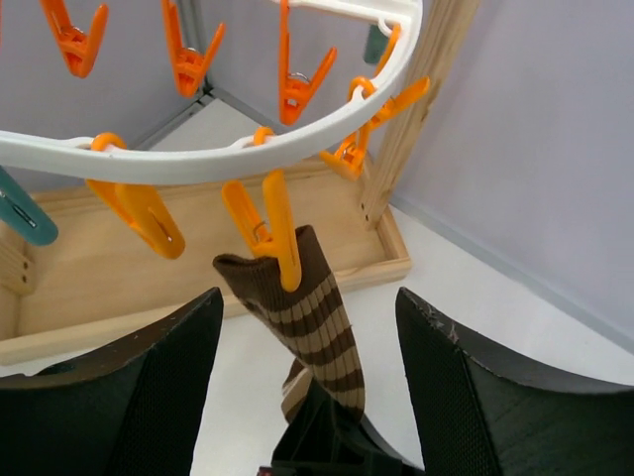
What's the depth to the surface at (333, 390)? Roughly 9.0 inches.
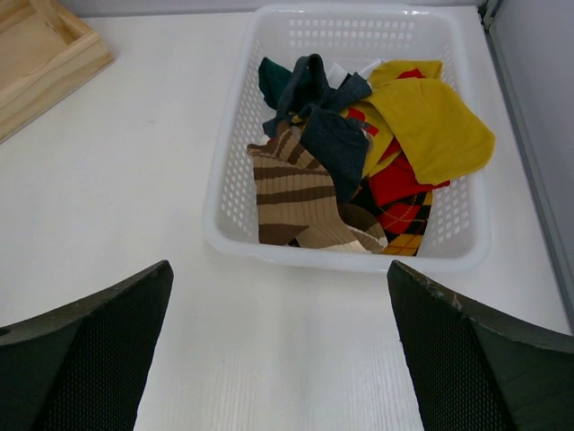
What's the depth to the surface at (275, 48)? Roughly 19.1 inches.
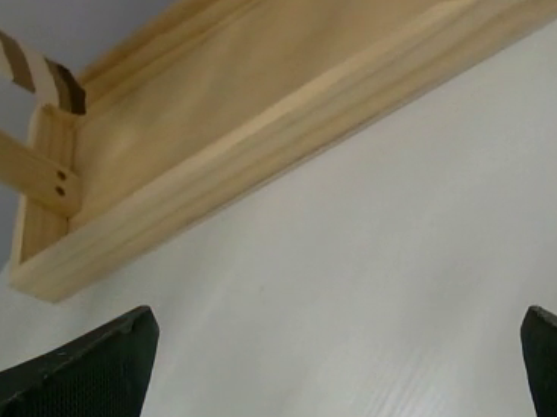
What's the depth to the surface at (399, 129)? Roughly 17.0 inches.
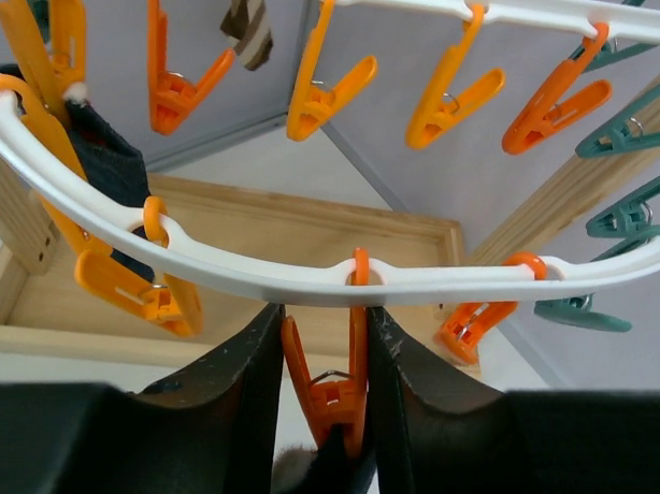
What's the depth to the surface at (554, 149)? Roughly 18.6 inches.
